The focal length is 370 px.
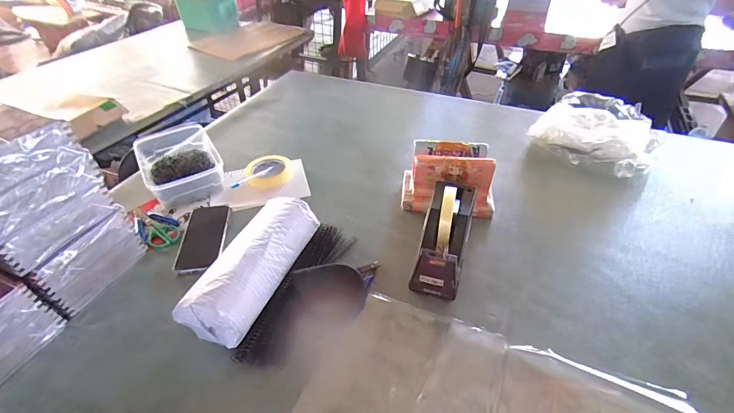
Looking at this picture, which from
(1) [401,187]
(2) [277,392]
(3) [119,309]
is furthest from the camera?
(1) [401,187]

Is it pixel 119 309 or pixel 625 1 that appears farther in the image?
pixel 625 1

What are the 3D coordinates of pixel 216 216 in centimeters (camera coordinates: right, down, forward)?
(-31.3, 2.1, 76.7)

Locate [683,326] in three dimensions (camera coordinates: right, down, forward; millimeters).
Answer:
(491, 186, 573)

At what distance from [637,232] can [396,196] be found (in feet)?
1.582

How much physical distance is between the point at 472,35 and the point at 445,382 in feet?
6.151

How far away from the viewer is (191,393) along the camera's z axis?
51.2 centimetres

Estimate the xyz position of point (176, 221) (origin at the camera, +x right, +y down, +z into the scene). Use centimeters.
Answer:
(-40.5, 3.3, 78.6)

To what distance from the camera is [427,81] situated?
1.784 meters

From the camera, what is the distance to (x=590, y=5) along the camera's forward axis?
195.8 centimetres

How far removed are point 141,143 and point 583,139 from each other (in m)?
1.085

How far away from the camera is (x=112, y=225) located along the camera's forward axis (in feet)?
2.080

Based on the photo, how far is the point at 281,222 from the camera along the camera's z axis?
62.3 cm

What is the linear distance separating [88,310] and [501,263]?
2.356 feet

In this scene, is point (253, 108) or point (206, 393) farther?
point (253, 108)

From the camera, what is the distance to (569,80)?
2.510 meters

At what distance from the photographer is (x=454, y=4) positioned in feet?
6.180

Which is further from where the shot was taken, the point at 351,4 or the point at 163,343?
the point at 351,4

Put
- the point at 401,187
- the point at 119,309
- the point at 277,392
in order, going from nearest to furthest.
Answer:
the point at 277,392 → the point at 119,309 → the point at 401,187

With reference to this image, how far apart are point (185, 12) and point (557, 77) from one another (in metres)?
2.423

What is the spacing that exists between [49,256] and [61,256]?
0.055 ft

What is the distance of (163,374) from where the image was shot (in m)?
0.539

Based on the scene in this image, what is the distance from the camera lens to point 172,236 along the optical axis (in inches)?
29.38
